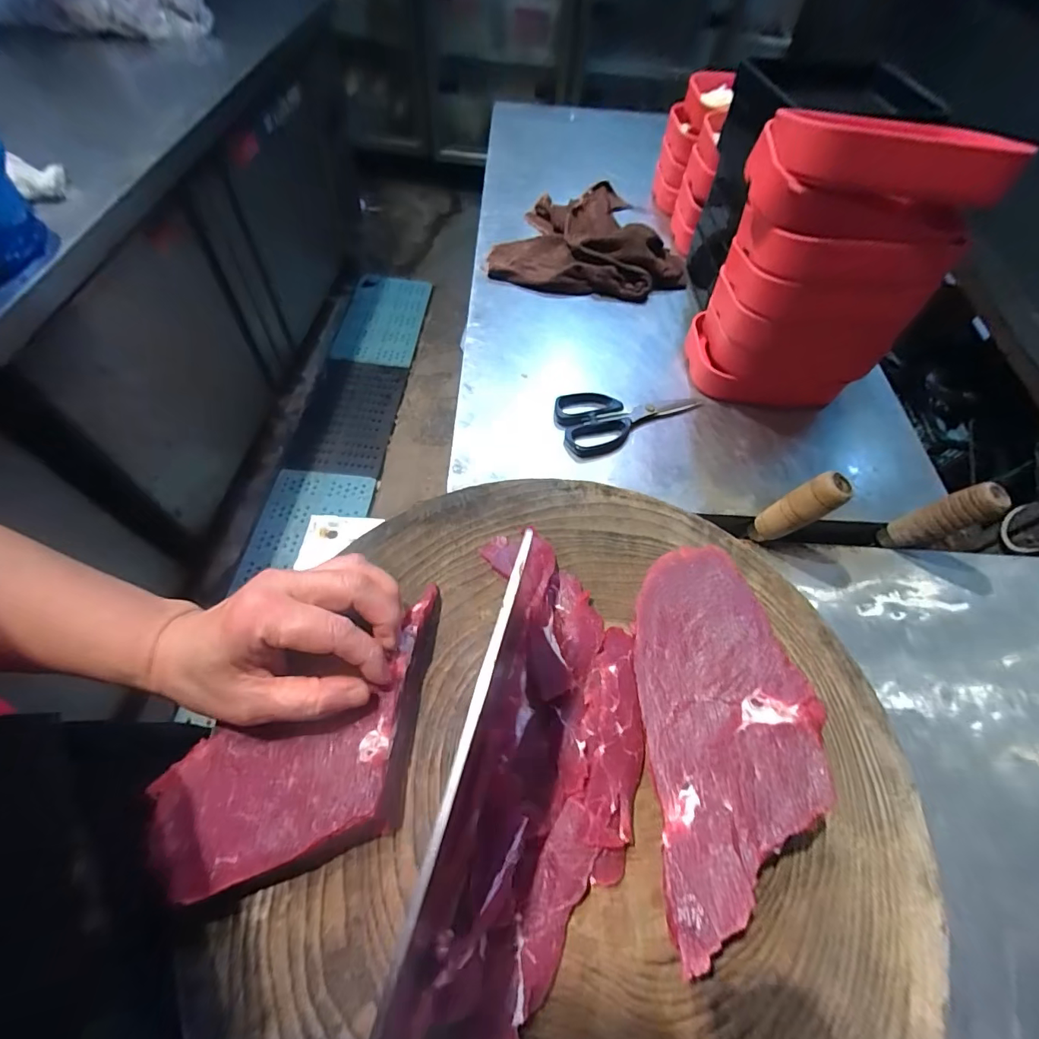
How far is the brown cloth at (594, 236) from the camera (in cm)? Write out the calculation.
Edges: (489, 252), (687, 274)
Actual span ≈ 29.2 cm
Span in pixels = √((687 - 489)² + (274 - 252)²) = 199 px
Focal length ≈ 470 px
Depth = focal length · actual span / span in pixels = 470 · 29.2 / 199 = 69.0 cm
